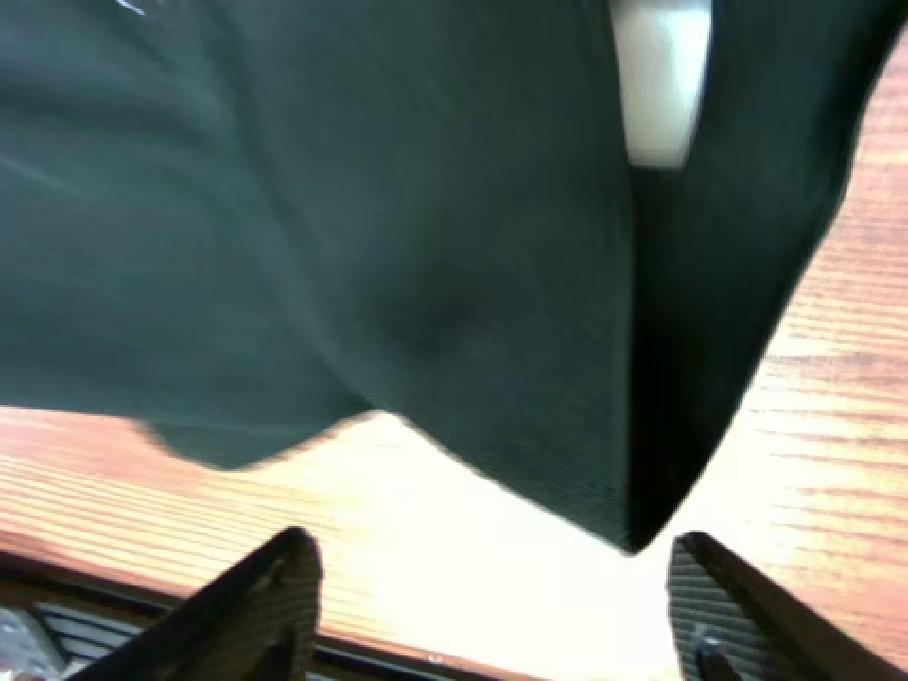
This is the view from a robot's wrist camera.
Ignoring sideways offset, the black garment at (277, 214) is ahead of the fingertips along the tool axis by 8.4 cm.
To face the black garment at (277, 214) head-on, the hand should translate 5.6 cm to the left and 3.5 cm up.
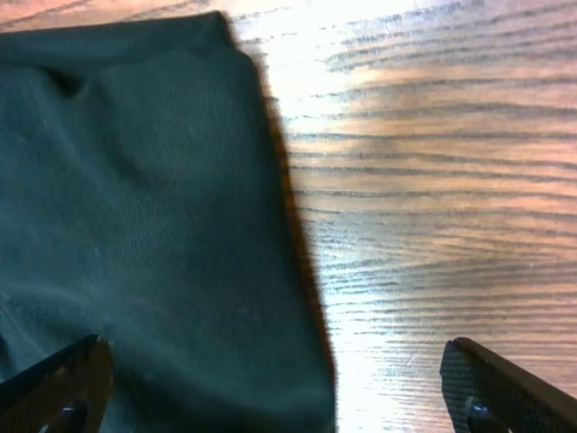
Ignoring sideways offset, the black garment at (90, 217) is ahead of the fingertips along the tool axis by 6.2 cm.
To face the black garment head-on, the hand should translate 7.1 cm to the left and 0.9 cm up.
